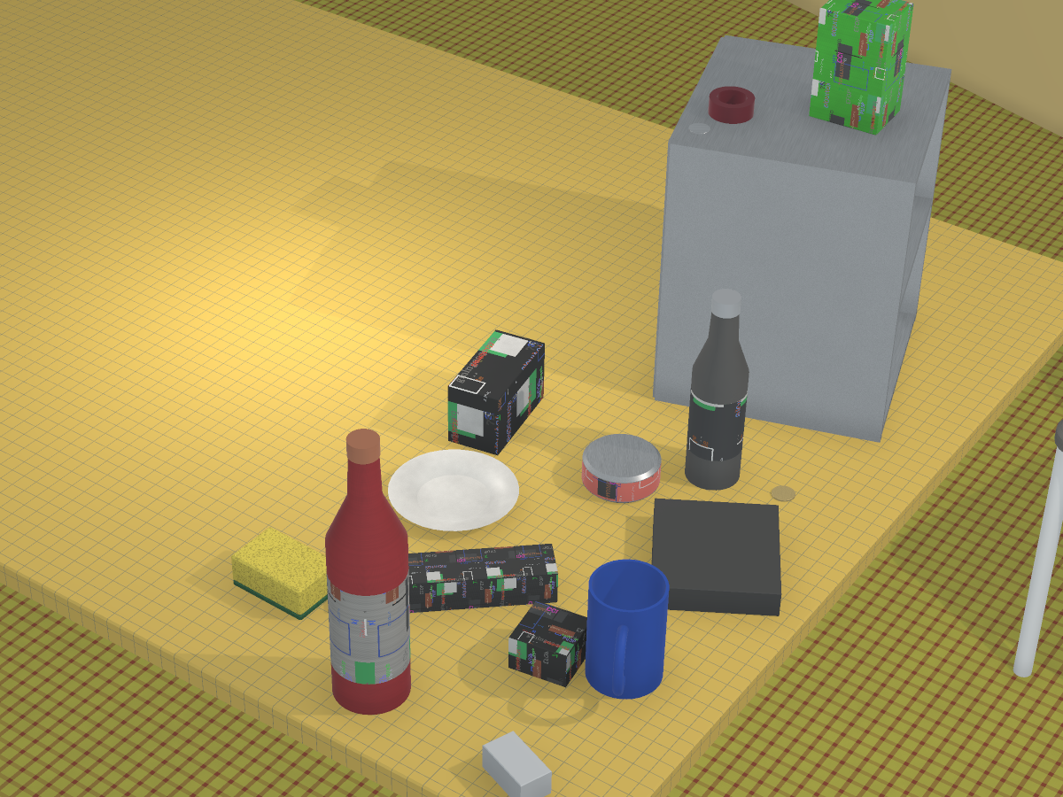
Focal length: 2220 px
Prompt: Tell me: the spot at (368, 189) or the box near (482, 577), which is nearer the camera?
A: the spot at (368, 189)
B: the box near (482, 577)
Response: B: the box near (482, 577)

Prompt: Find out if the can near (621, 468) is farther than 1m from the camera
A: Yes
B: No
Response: A: Yes

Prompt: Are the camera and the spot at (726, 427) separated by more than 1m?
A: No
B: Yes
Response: B: Yes

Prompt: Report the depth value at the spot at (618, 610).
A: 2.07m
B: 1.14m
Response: A: 2.07m

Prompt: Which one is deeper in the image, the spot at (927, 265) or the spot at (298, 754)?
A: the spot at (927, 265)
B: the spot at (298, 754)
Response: B: the spot at (298, 754)

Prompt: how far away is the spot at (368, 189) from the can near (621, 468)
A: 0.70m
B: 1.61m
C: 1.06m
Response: A: 0.70m

